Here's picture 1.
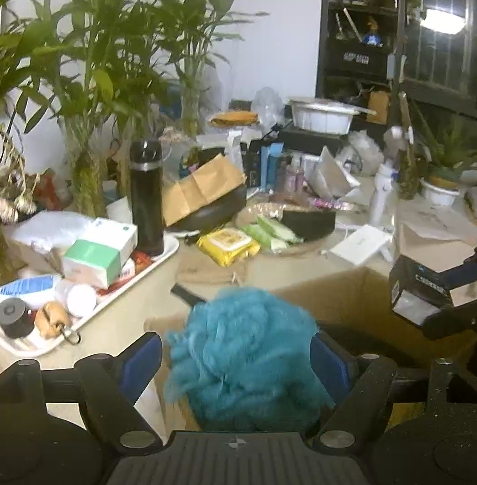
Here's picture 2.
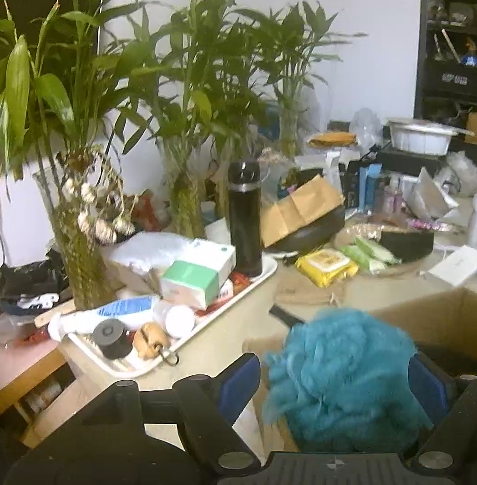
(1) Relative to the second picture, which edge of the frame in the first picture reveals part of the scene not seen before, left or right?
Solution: right
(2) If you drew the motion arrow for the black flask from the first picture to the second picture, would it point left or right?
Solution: right
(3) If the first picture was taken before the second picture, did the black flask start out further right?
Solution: no
